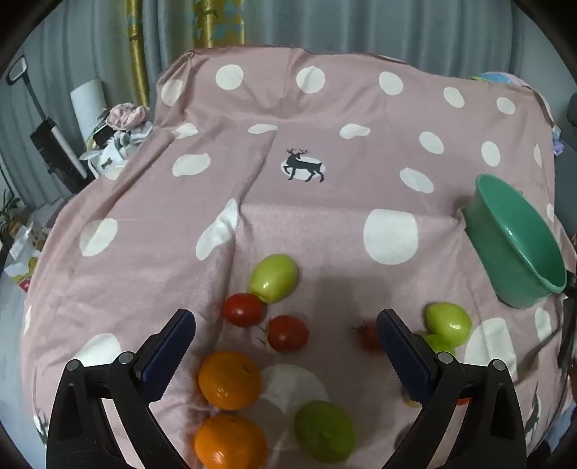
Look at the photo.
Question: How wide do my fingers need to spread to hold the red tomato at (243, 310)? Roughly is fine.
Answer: 34 mm

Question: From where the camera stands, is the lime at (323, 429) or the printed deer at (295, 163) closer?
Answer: the lime

